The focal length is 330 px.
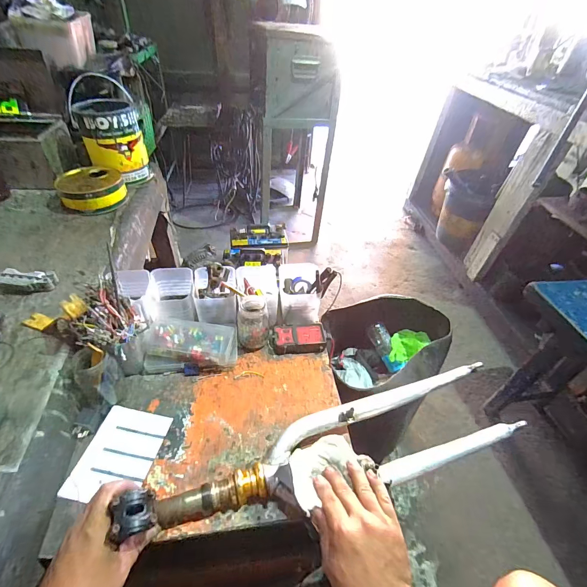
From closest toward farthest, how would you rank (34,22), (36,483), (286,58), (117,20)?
(36,483) → (34,22) → (286,58) → (117,20)

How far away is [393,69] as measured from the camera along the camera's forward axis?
6.655ft

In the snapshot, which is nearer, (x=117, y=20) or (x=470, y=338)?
(x=470, y=338)

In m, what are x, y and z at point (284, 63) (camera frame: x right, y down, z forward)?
(-0.036, -0.874, 1.243)

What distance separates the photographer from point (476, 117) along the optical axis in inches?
67.09

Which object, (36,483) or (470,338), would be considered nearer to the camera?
(36,483)

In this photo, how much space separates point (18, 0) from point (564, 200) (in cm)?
205.2

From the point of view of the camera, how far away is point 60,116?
1008mm

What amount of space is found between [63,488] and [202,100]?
2.29 meters

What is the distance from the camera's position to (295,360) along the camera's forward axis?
66.5 centimetres

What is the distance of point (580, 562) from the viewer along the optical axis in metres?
0.84

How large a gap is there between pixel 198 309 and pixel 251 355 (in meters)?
0.14

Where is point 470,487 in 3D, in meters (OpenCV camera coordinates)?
(0.509, 0.558, 0.939)

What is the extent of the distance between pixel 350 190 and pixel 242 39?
110.2 centimetres

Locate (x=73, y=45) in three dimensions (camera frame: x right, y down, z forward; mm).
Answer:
(-652, -737, 969)

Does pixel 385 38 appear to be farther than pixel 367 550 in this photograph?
Yes

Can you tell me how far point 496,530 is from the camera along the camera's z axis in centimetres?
87.8

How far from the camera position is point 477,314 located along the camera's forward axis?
1.50 m

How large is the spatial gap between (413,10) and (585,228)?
167.0 cm

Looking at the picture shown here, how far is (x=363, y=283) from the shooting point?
162.5 centimetres

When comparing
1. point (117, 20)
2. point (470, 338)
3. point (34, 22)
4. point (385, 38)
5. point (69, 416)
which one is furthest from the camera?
point (385, 38)

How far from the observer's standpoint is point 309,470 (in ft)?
1.59

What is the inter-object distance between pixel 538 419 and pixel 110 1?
2716 mm
